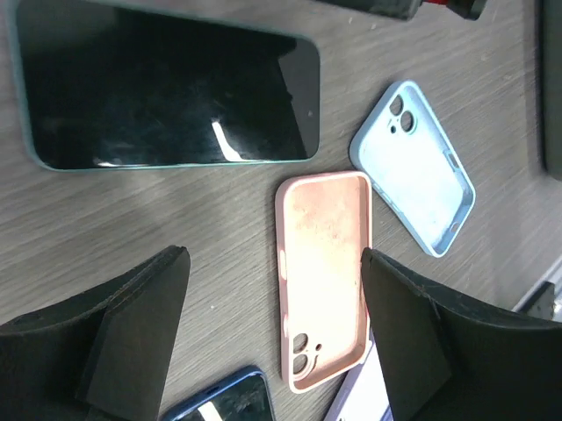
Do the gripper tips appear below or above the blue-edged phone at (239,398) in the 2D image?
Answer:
In the 2D image, the gripper tips are above the blue-edged phone at (239,398).
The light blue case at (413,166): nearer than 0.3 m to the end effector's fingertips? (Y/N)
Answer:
Y
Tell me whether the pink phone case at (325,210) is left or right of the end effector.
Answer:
Going by the photo, right.
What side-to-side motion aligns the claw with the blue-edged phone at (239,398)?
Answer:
My estimate is 0.024 m to the left.
